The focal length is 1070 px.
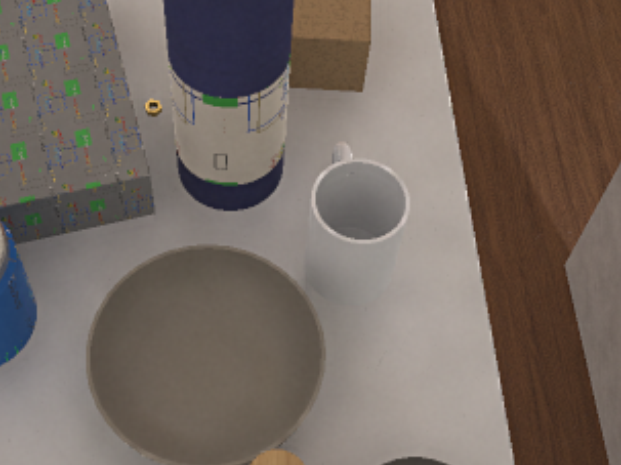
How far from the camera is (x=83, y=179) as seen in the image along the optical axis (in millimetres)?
809

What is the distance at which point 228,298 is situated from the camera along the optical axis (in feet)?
2.698

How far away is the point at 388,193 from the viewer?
2.633ft

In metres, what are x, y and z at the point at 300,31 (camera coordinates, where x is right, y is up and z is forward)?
(-0.009, 0.166, 0.879)

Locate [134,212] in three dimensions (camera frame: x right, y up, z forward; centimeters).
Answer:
(-14.2, 1.7, 85.5)

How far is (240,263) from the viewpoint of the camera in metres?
0.812

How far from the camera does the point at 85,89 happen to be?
0.850m

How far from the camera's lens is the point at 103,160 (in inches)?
32.23

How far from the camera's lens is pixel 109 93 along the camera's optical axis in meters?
0.850

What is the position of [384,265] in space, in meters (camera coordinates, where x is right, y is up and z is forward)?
(0.053, -0.023, 0.794)

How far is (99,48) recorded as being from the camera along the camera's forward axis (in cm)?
87.2

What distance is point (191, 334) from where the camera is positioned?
814 millimetres
